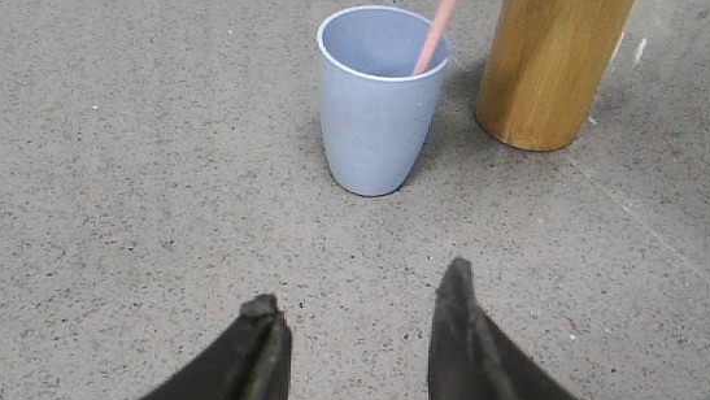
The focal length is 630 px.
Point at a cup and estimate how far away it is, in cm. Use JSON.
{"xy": [377, 108], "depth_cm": 35.8}
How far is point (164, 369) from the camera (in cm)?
32.9
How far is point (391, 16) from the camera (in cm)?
39.7
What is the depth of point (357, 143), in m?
0.385
